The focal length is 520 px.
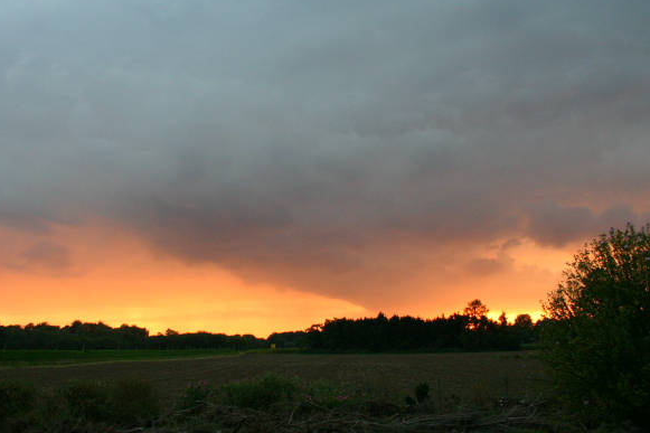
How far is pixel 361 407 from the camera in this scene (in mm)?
19949

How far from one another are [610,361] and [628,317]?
45.5 inches

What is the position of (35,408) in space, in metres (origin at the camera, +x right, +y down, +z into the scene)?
(-9.89, 6.56, 17.16)

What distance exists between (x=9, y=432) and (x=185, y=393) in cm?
623

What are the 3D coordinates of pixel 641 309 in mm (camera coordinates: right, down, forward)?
(6898, 2029, 11833)

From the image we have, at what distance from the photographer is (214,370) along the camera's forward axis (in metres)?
67.2

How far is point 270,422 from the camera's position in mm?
16796

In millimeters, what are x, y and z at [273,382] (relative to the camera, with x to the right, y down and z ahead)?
(-1994, 6306, 19739)

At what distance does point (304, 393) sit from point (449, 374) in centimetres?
3395

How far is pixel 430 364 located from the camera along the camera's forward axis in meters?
73.2

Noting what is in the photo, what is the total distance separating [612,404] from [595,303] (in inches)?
88.9

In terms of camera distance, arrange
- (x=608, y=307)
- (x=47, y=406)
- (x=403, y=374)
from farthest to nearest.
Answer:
1. (x=403, y=374)
2. (x=47, y=406)
3. (x=608, y=307)

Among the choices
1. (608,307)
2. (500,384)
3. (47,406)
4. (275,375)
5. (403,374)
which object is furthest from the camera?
(403,374)

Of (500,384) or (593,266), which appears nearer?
(593,266)

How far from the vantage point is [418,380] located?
4285 cm

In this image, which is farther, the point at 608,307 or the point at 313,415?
the point at 313,415

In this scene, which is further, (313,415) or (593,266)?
(313,415)

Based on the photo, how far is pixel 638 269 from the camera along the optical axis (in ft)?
39.6

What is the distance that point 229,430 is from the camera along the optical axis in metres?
15.6

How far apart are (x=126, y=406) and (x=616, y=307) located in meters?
14.9

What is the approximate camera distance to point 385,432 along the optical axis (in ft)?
56.1

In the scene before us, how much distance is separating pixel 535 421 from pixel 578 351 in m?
8.88

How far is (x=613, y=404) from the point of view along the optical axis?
11025 millimetres
